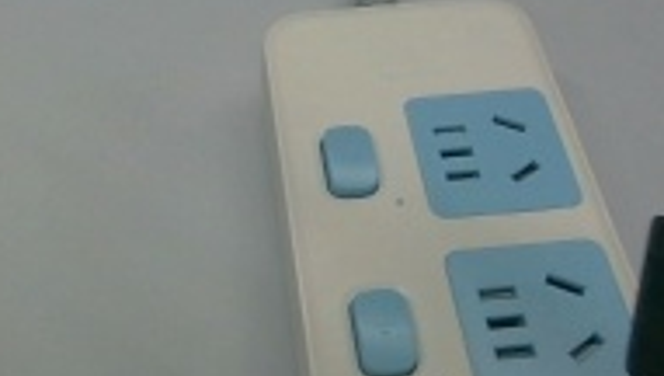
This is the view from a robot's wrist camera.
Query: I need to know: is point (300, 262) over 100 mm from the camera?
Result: Yes.
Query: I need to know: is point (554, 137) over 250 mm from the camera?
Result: No.
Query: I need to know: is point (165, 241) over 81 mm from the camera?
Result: Yes.
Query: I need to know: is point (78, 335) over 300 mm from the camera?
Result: No.
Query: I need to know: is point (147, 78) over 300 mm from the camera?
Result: No.
